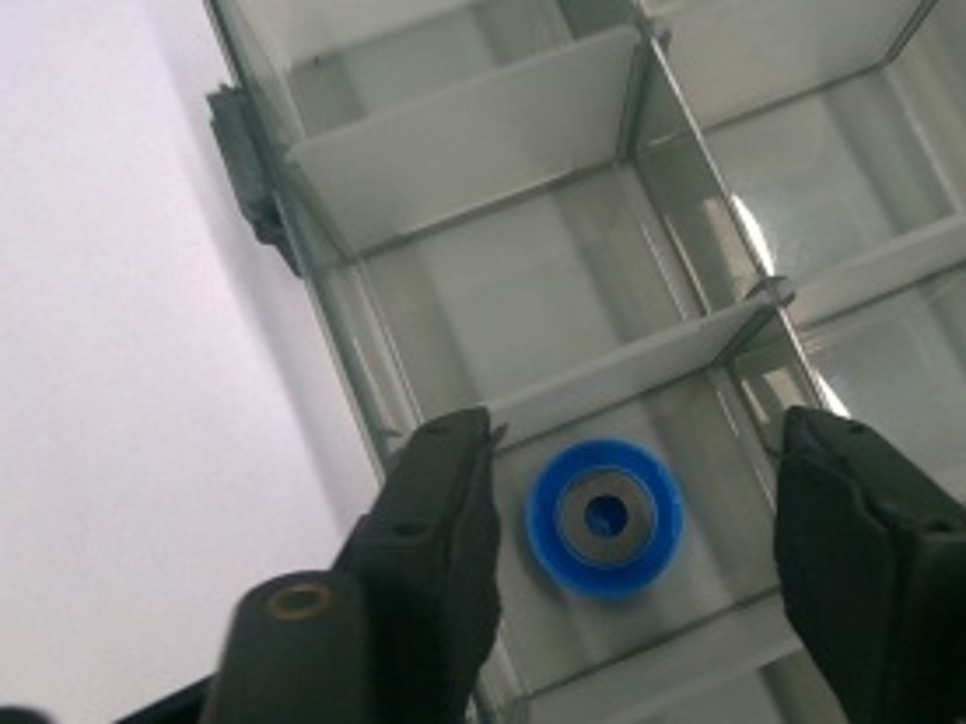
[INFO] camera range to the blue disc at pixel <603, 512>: 5.8 inches
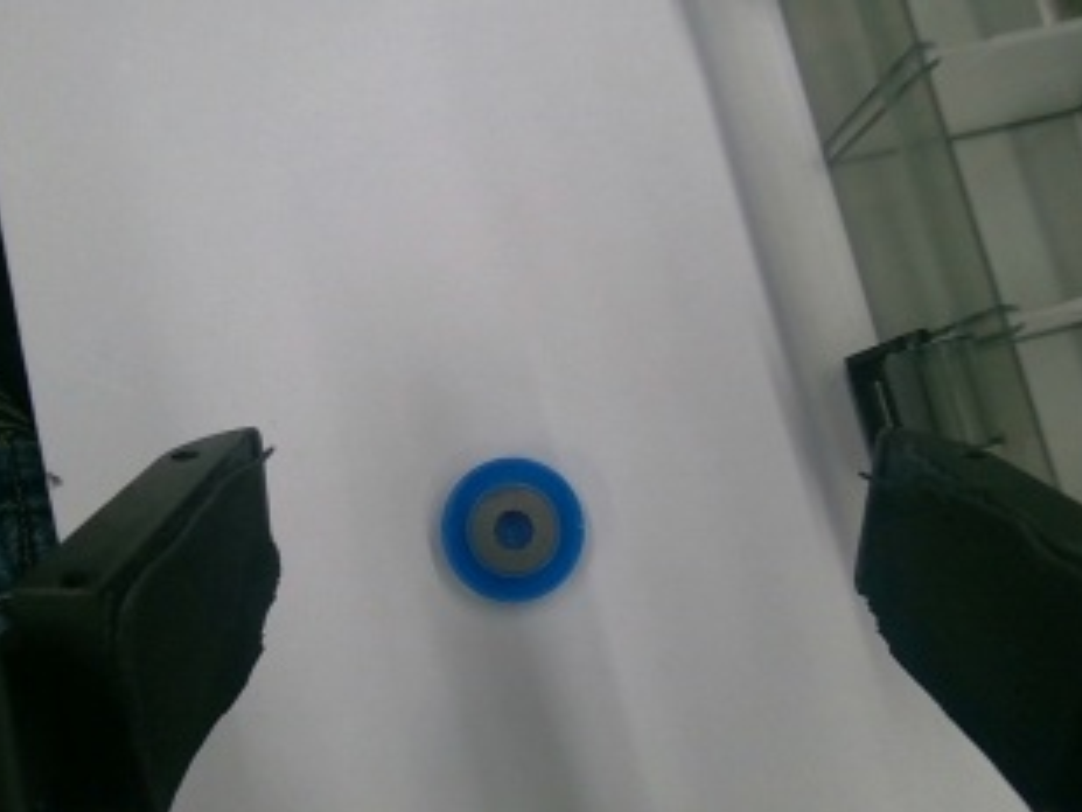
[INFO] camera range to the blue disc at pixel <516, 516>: 6.2 inches
